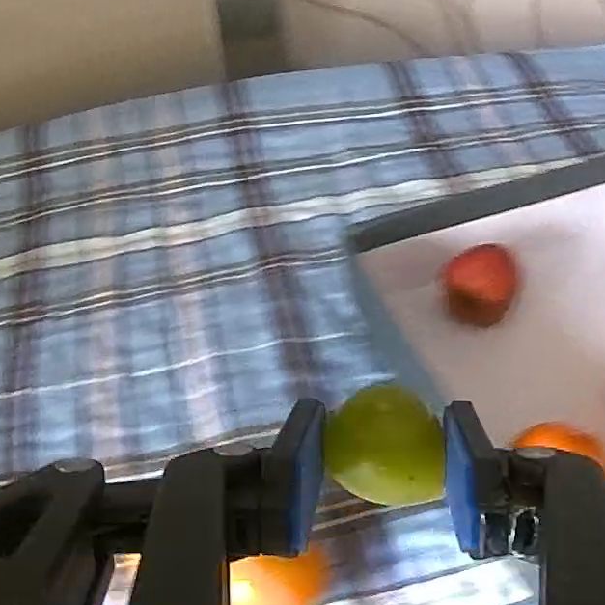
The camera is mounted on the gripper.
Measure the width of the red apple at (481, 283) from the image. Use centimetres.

3.2 centimetres

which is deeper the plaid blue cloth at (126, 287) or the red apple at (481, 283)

the plaid blue cloth

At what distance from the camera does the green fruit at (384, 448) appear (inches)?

5.4 inches

